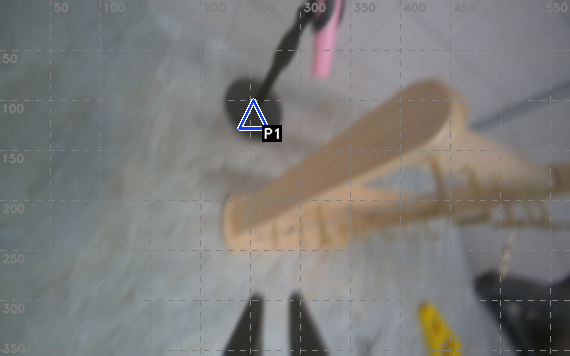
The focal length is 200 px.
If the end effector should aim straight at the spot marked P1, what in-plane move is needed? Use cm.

left by 4.3 centimeters, then up by 3.5 centimeters

